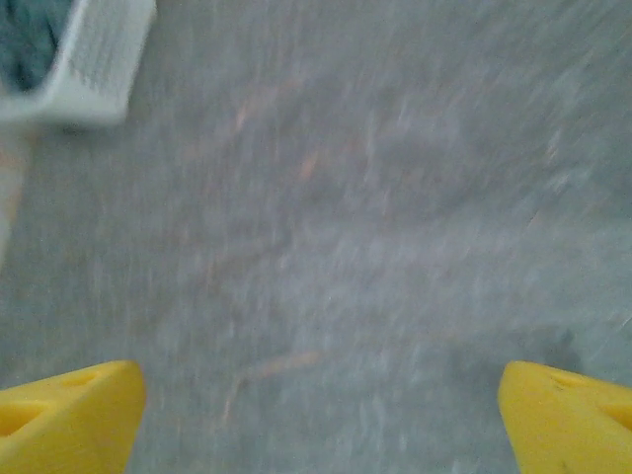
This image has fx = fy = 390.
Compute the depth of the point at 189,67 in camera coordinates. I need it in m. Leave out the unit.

0.478

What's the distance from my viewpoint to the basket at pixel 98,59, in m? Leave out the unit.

0.460

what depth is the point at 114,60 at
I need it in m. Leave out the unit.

0.485

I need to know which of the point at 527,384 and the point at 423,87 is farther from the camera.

point at 423,87

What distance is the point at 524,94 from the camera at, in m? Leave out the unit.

0.278

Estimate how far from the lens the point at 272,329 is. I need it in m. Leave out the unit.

0.333

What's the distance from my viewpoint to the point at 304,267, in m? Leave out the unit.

0.332

